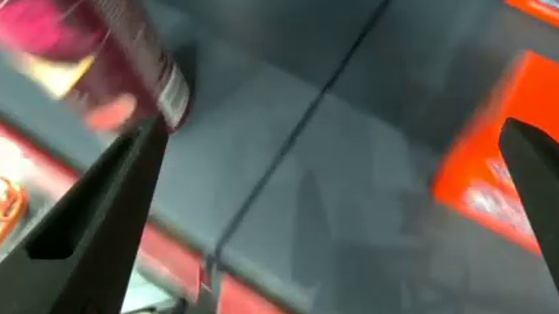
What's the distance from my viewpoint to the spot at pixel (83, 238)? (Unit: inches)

3.2 inches

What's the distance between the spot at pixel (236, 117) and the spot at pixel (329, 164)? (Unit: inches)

2.7 inches

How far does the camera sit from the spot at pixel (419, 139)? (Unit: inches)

11.0 inches

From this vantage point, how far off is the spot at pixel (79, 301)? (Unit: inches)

3.0 inches

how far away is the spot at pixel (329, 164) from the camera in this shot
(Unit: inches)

10.9 inches

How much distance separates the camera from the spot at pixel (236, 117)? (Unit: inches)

11.5 inches

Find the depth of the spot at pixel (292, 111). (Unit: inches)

11.5 inches

